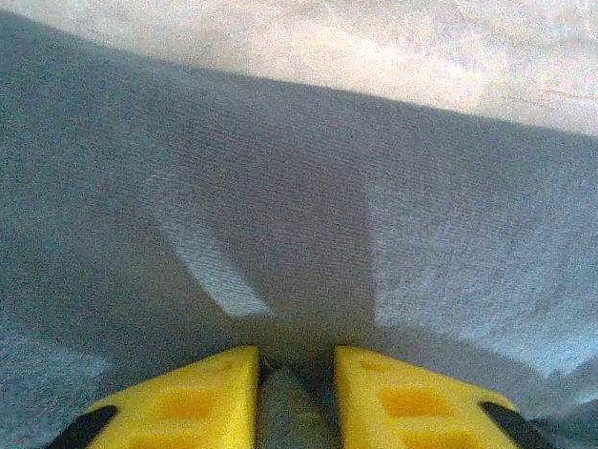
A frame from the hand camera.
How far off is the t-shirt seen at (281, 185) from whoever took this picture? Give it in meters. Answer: Roughly 0.082 meters
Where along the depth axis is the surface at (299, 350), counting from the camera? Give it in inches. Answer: Roughly 3.7 inches
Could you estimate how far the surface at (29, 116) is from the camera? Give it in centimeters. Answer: Roughly 6.7 centimeters
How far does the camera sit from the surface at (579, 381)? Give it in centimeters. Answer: Roughly 11.8 centimeters
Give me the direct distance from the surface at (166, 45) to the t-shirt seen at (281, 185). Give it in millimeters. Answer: Roughly 36 millimeters
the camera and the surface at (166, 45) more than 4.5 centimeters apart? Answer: Yep
